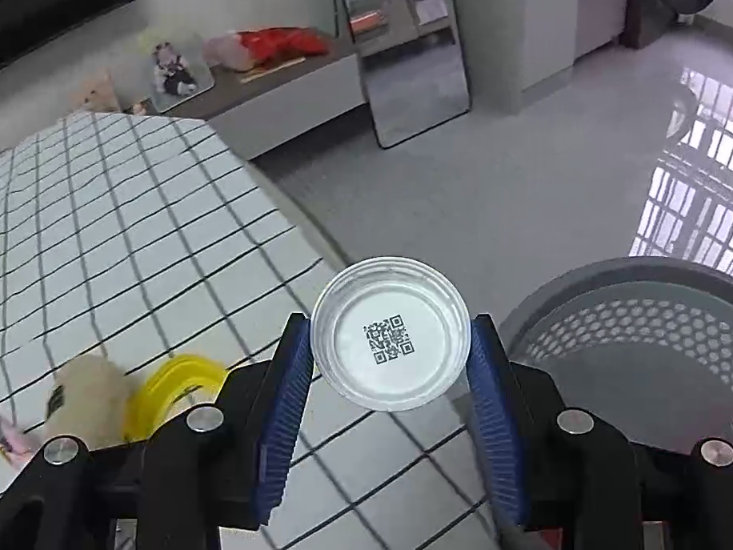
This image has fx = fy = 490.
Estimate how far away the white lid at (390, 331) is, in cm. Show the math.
Real size ≈ 4.2 cm
Edge pixels: (390, 257), (390, 410)
Size in the image = 410 - 257 = 153 px
Depth = focal length · real size / size in the image = 490 · 4.2 / 153 = 13.5 cm
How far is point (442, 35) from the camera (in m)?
1.672
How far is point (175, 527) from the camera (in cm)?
5.0
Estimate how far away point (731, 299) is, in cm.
31.0
